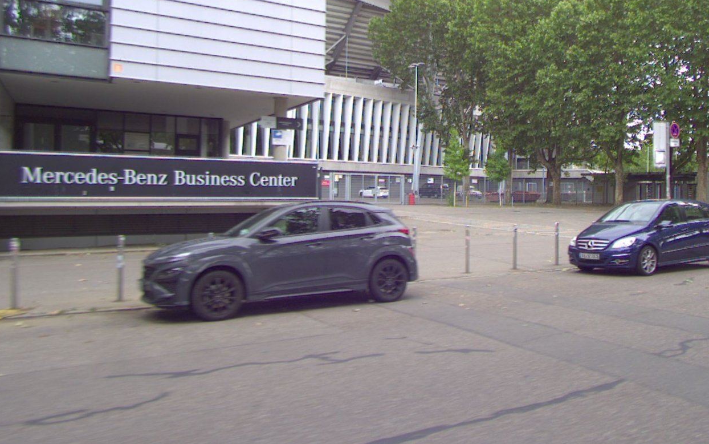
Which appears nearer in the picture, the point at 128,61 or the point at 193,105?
the point at 128,61

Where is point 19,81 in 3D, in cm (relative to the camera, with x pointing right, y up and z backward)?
(-924, 377, -1619)

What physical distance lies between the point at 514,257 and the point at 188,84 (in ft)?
32.6

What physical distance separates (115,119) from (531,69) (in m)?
36.8

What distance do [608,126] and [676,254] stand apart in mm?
32473

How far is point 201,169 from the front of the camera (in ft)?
50.7

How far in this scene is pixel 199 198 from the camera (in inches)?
608

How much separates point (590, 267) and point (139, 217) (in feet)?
39.8

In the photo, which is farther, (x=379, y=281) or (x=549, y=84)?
(x=549, y=84)

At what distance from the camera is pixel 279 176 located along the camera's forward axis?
647 inches

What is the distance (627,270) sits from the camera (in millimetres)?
11569

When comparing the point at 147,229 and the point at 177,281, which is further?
the point at 147,229

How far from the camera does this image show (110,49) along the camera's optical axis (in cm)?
1426

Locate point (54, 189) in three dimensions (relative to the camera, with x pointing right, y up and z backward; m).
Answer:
(-7.11, 0.78, -14.04)

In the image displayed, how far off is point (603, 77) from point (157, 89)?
114 feet

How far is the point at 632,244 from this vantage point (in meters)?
11.3

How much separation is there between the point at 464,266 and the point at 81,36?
11470 mm

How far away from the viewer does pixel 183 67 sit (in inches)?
592

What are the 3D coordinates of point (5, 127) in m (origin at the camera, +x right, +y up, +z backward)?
(-11.12, 2.94, -18.86)

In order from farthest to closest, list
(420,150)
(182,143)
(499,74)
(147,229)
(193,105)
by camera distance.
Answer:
(420,150) > (499,74) > (182,143) > (193,105) > (147,229)

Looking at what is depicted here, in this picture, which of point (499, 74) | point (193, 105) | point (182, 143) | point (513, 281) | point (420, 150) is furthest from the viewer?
point (420, 150)

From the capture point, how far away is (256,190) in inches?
635

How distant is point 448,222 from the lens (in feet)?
82.4
